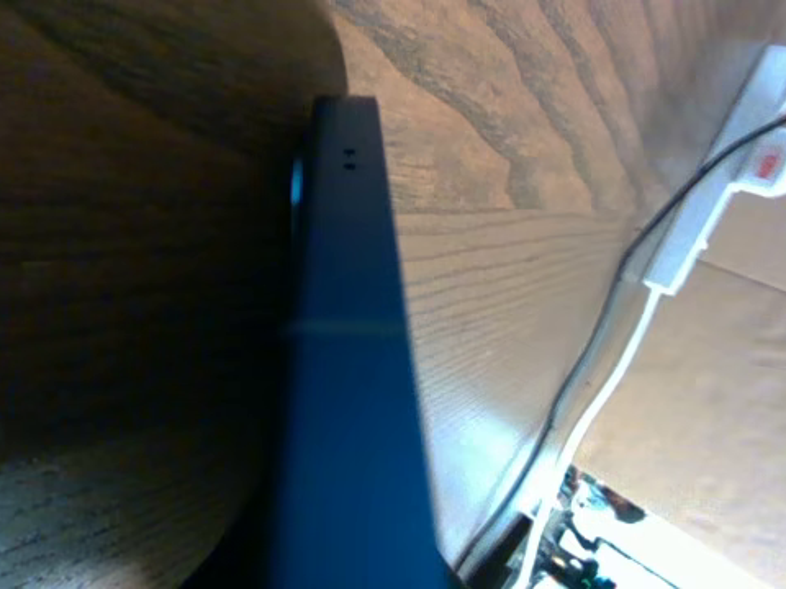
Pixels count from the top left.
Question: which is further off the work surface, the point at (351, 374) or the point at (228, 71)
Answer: the point at (351, 374)

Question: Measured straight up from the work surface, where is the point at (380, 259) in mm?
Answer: 24 mm

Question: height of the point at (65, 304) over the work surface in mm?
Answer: 0 mm

